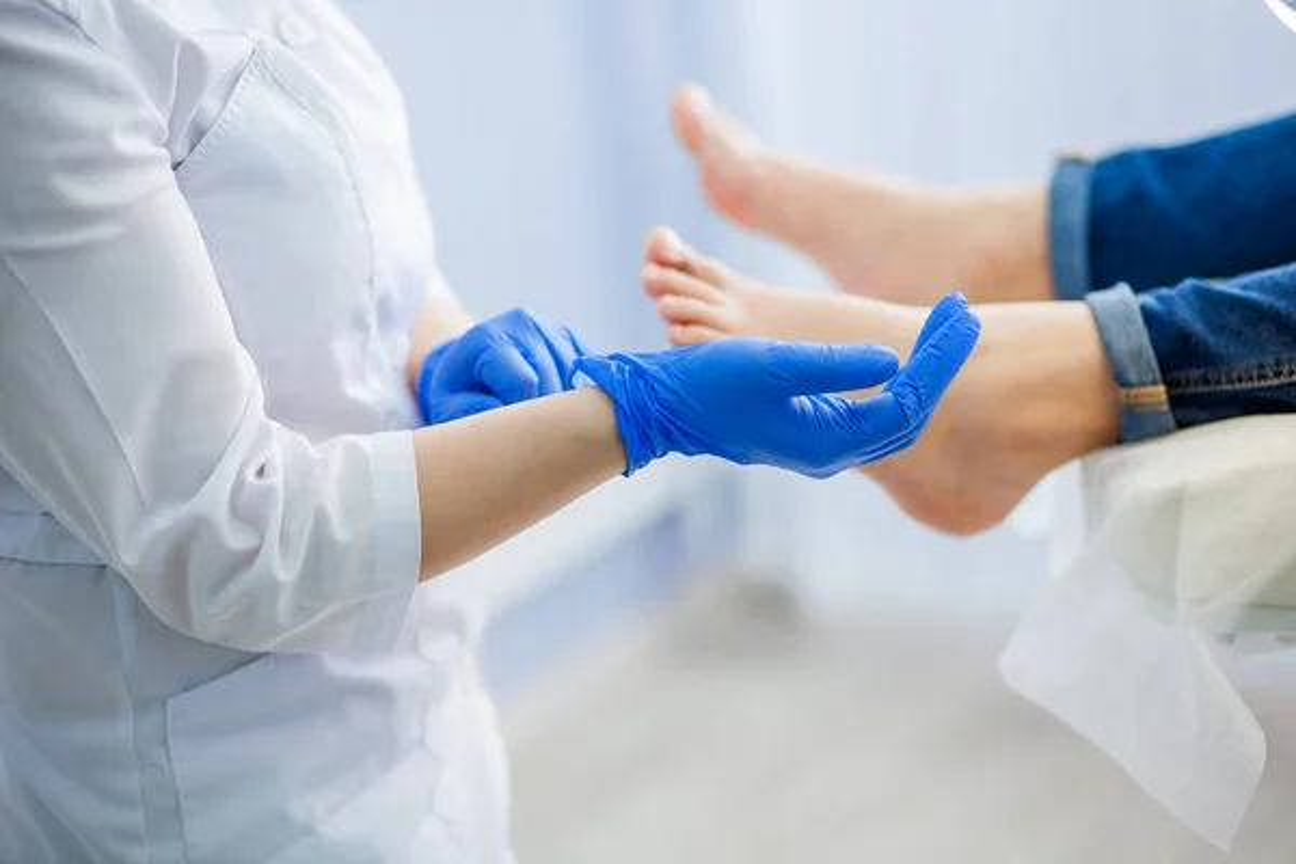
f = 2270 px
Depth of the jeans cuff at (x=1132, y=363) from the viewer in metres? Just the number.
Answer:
1.36
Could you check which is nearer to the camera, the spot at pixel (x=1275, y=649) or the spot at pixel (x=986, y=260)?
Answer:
spot at pixel (x=1275, y=649)
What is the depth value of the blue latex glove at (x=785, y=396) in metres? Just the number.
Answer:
1.18
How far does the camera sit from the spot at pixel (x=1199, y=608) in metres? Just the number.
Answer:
1.26
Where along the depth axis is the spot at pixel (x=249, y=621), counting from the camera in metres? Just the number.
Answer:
1.16
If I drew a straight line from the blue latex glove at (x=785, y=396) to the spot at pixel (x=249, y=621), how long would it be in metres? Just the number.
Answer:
0.30
